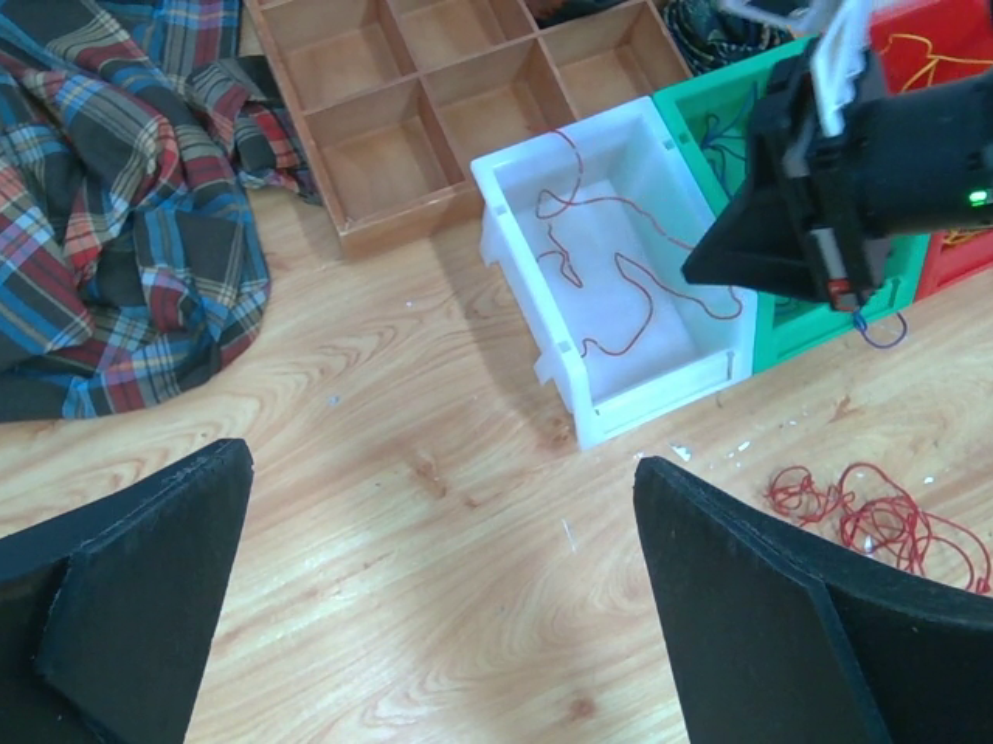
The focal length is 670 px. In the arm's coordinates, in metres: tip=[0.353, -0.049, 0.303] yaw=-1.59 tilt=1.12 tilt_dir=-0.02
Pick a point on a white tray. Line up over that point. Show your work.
White tray: at (602, 403)
Spot straight below the gripper: (442, 520)
Gap right in the picture ≈ 0.095 m
Gap up in the picture ≈ 0.068 m
Picture right, in the arm's axes = (cos(yaw), sin(yaw)) = (cos(-1.59), sin(-1.59)) = (-0.019, -1.000)
Picture up, in the arm's axes = (-sin(yaw), cos(yaw)) = (1.000, -0.019)
Move = gap right × picture right + gap up × picture up = 0.095 × (-0.019, -1.000) + 0.068 × (1.000, -0.019) = (0.066, -0.096) m
Target = tip + move = (0.353, -0.049) + (0.066, -0.096) = (0.419, -0.145) m
Distance to move = √(0.066² + (-0.096)²) = 0.116 m
Lined up already (within 0.02 m)? 0.116 ≥ 0.02, so no
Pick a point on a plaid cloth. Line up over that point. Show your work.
Plaid cloth: at (22, 279)
Spot straight below the gripper: (442, 520)
Gap right in the picture ≈ -0.253 m
Gap up in the picture ≈ 0.131 m
Picture right, in the arm's axes = (cos(yaw), sin(yaw)) = (cos(-1.59), sin(-1.59)) = (-0.019, -1.000)
Picture up, in the arm's axes = (-sin(yaw), cos(yaw)) = (1.000, -0.019)
Move = gap right × picture right + gap up × picture up = -0.253 × (-0.019, -1.000) + 0.131 × (1.000, -0.019) = (0.136, 0.251) m
Target = tip + move = (0.353, -0.049) + (0.136, 0.251) = (0.489, 0.202) m
Distance to move = √(0.136² + 0.251²) = 0.285 m
Lined up already (within 0.02 m)? 0.285 ≥ 0.02, so no
